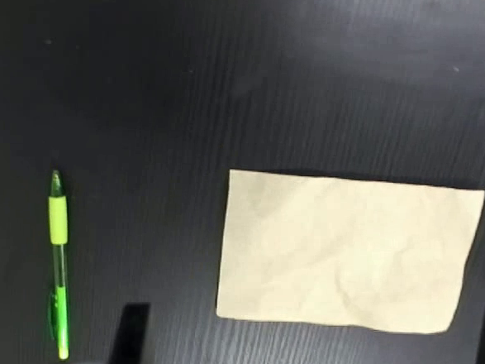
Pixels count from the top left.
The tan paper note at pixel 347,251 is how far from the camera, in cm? 41.8
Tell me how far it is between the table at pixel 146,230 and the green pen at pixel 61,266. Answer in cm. 6.6
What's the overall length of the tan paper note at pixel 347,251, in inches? 6.7
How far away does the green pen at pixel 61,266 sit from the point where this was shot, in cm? 42.3
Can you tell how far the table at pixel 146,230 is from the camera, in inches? 16.3
